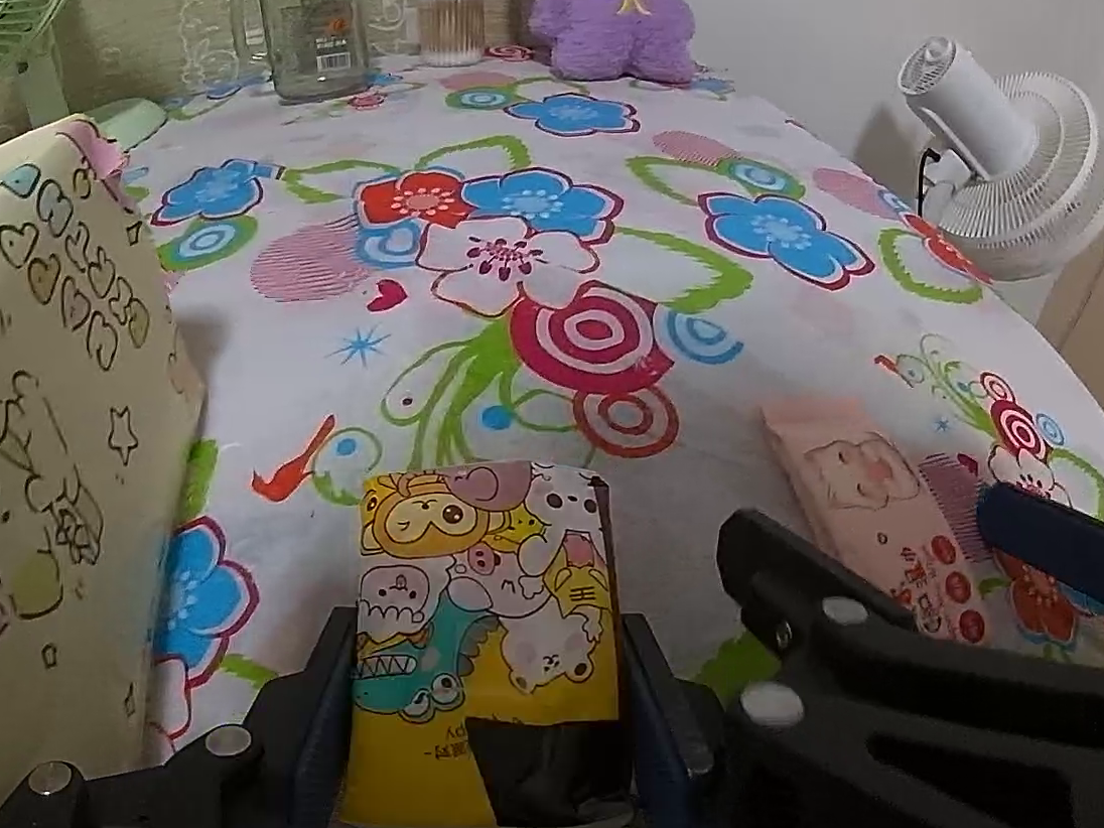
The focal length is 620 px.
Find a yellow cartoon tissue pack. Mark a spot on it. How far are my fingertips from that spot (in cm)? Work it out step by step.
Where the fingertips would meet: pixel (481, 627), depth: about 13.1 cm
Yellow cartoon tissue pack: pixel (490, 731), depth: about 9.1 cm
Ahead = object depth - fingertip depth = 9.1 - 13.1 = -4.0 cm
Right of the fingertips: about 0.1 cm
Down from the fingertips: about 0.7 cm
Straight-line distance = sqrt(ahead^2 + right^2 + down^2) = sqrt((-4.0)^2 + 0.1^2 + 0.7^2) = 4.1 cm
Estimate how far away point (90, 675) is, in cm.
9.1
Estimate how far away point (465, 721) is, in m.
0.09
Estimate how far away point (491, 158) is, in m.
0.29
